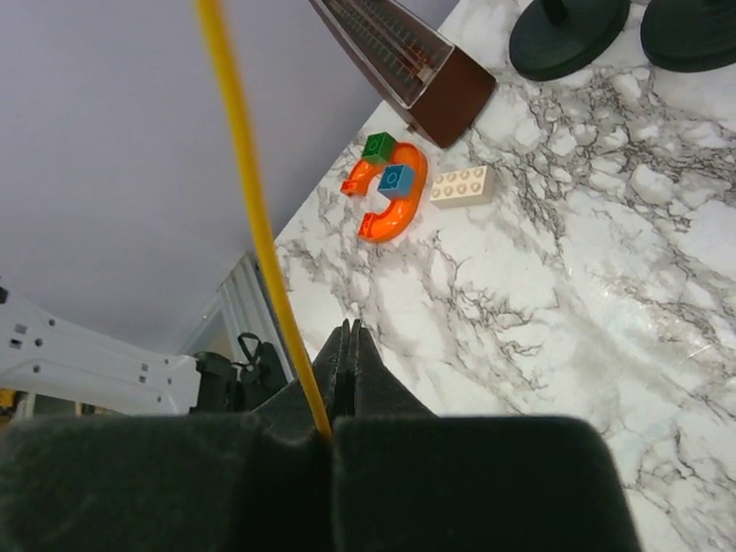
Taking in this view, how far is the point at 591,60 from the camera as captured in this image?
1.378ft

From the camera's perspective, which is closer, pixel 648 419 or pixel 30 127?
pixel 648 419

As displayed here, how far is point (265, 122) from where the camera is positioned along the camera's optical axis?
2.029ft

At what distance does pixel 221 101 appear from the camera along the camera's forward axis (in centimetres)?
58.2

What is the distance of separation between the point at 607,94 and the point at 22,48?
1.934 ft

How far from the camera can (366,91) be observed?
2.116ft

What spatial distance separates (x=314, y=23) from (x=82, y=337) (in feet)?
1.490

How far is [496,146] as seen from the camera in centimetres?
46.6

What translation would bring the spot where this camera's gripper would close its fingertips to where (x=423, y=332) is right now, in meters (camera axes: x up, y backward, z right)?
(-0.034, -0.301, 0.058)

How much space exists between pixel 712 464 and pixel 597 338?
102mm

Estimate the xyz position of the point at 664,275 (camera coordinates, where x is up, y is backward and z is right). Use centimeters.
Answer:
(0.2, -32.2, 21.1)

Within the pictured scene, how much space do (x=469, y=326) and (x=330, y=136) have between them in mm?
385

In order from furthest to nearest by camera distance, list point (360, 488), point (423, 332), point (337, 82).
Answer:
1. point (337, 82)
2. point (423, 332)
3. point (360, 488)

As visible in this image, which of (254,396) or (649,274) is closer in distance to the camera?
(649,274)

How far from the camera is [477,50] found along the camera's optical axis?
1.751 feet

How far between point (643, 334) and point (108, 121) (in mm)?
608

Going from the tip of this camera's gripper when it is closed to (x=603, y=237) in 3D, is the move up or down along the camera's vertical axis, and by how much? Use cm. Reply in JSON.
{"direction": "up", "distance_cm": 5.3}

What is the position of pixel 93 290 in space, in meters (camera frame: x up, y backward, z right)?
(-0.018, -0.676, -0.419)

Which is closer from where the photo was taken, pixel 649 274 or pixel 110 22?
pixel 649 274

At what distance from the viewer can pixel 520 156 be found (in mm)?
441

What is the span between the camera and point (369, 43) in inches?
17.26

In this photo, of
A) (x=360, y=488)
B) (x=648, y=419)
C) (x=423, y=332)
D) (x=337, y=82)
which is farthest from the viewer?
(x=337, y=82)

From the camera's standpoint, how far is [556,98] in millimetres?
435

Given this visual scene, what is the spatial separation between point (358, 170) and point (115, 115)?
0.304m

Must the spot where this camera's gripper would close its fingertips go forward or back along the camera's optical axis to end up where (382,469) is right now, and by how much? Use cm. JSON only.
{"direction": "back", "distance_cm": 11.7}

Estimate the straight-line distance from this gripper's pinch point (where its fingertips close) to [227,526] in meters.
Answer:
0.116

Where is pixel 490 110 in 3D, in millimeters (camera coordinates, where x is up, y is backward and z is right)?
(182, -488, 130)
